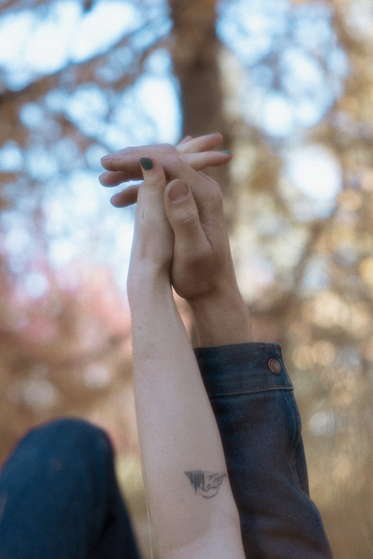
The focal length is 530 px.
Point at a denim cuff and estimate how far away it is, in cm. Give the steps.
Pixel: (242, 369)
Opposite edges: (198, 365), (286, 370)
Span in the image = √((286 - 198)² + (370 - 365)²) = 88 px
Real span ≈ 9.0 cm
Distance from the camera = focal length × real span / span in the image = 530 × 9.0 / 88 = 54.2 cm
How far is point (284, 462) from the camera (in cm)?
51.9
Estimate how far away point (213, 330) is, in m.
0.575
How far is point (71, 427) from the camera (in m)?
0.499
